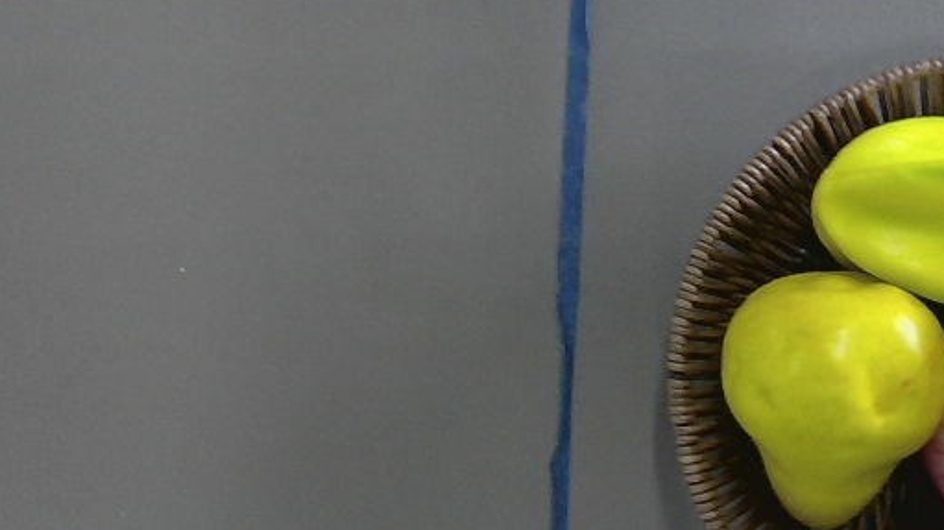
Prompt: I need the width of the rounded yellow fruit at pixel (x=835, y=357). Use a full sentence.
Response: The rounded yellow fruit at pixel (x=835, y=357) measures 7.0 cm across.

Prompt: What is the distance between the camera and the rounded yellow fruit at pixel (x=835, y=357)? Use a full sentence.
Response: The depth of the rounded yellow fruit at pixel (x=835, y=357) is 26.5 cm.

